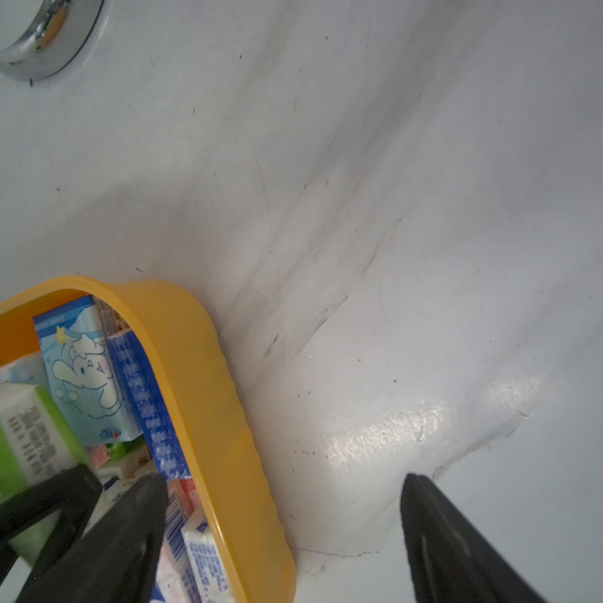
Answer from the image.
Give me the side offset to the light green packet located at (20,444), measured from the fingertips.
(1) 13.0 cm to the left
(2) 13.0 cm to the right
1
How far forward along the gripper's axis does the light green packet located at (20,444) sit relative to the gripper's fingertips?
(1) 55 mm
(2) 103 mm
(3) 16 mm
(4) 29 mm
1
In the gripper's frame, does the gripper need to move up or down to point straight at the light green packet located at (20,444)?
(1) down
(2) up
1
